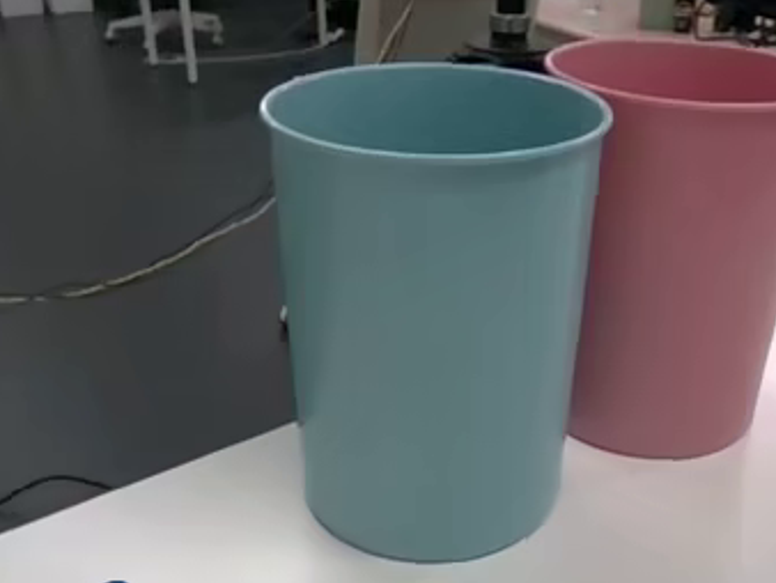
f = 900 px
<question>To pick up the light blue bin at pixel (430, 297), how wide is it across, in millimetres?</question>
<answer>~147 millimeters</answer>
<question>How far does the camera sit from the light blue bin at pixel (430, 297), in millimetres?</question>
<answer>~388 millimeters</answer>
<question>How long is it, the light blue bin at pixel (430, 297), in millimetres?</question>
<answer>~269 millimeters</answer>
